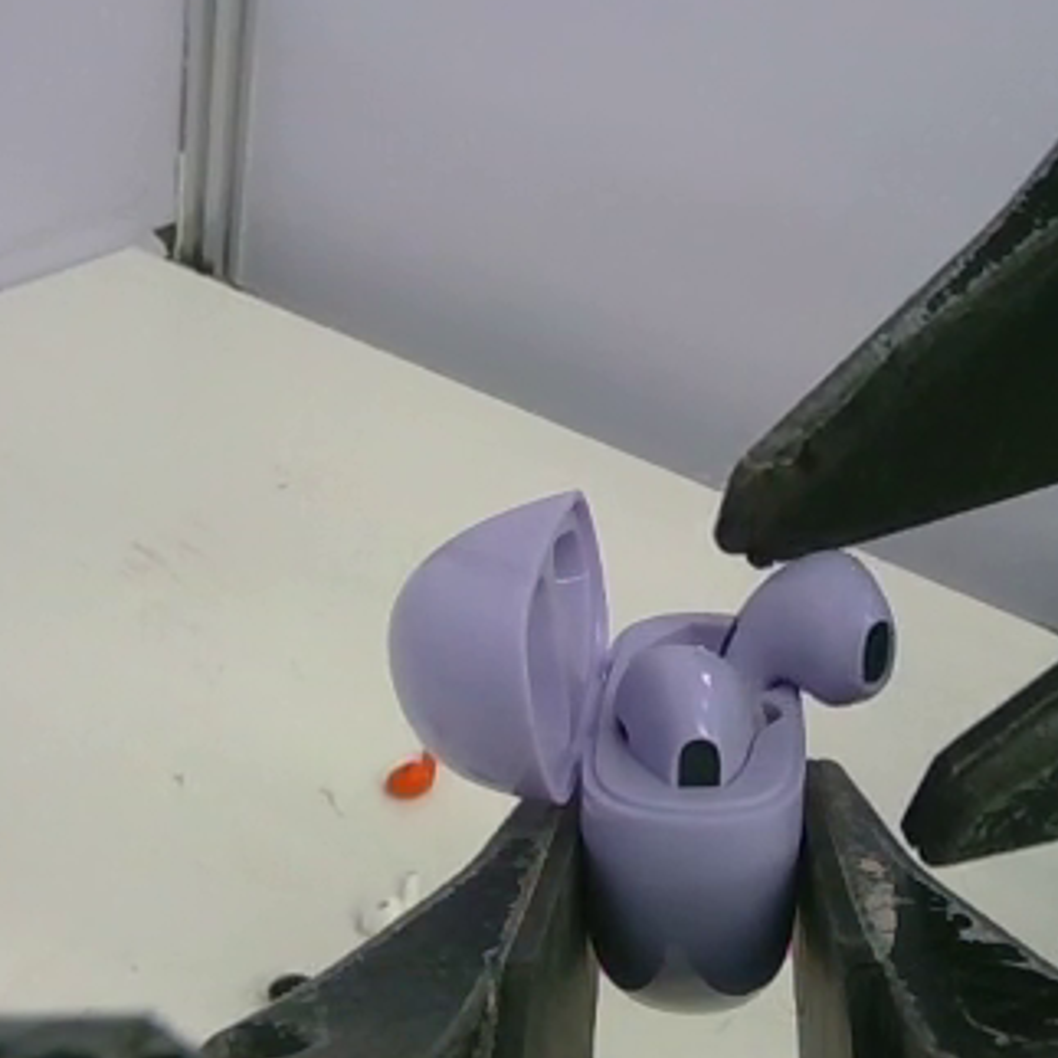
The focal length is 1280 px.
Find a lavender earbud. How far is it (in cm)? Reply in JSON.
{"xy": [813, 630], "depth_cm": 12.4}
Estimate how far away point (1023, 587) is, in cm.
85.1
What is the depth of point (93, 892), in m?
0.446
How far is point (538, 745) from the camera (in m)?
0.114
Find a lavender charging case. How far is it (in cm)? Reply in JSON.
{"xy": [502, 663], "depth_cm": 11.3}
